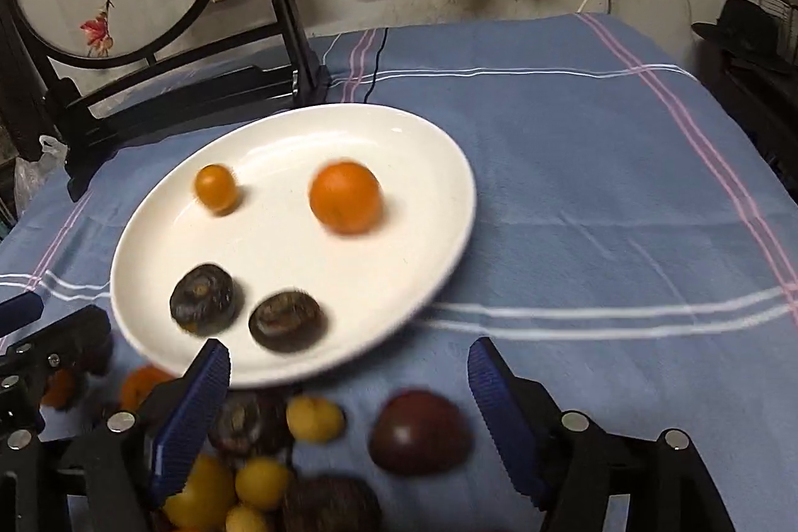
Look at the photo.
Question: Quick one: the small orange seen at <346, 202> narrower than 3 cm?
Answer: no

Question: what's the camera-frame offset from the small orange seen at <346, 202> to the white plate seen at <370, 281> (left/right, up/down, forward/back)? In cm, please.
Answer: 1.4 right; 4.7 down; 0.7 back

